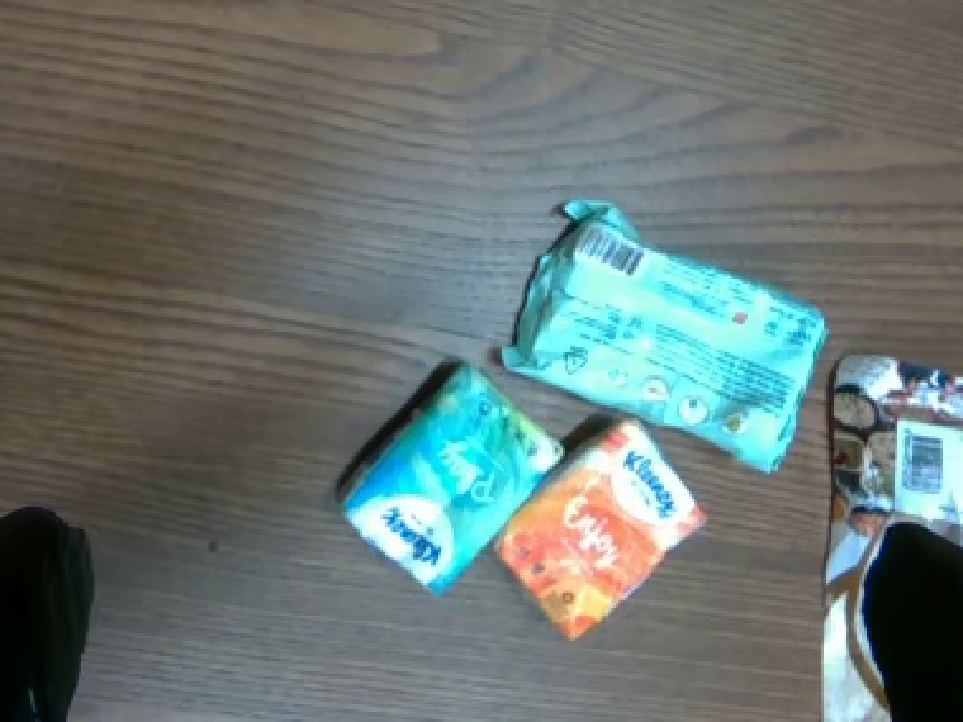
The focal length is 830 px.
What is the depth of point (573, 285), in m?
0.326
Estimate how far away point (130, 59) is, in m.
0.320
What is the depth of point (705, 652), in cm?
35.5
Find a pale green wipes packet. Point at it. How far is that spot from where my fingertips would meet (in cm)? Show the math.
Where the fingertips would meet: pixel (461, 559), depth ≈ 9.5 cm
Pale green wipes packet: pixel (655, 333), depth ≈ 32.9 cm
Forward = object depth - fingertip depth = 32.9 - 9.5 = 23.4 cm
Right of the fingertips ≈ 7.5 cm
Down from the fingertips ≈ -0.8 cm
Total distance = √(forward² + right² + down²) = √(23.4² + 7.5² + (-0.8)²) = 24.6 cm
